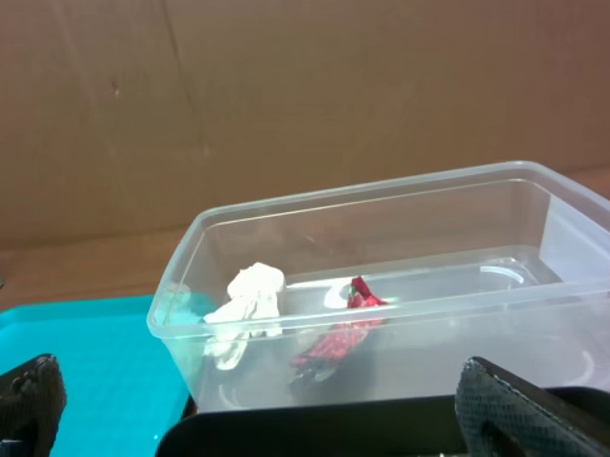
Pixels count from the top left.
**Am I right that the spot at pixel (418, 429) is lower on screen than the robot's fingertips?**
Yes.

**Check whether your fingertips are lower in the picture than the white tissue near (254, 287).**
Yes.

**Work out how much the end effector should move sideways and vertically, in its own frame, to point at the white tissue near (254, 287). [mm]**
Go 5 mm left and 133 mm down.

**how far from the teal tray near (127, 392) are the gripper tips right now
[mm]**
Something like 305 mm.

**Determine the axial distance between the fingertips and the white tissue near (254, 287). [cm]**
24.4 cm more.

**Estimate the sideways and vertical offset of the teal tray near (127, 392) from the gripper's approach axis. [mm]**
Move 114 mm left and 208 mm down.

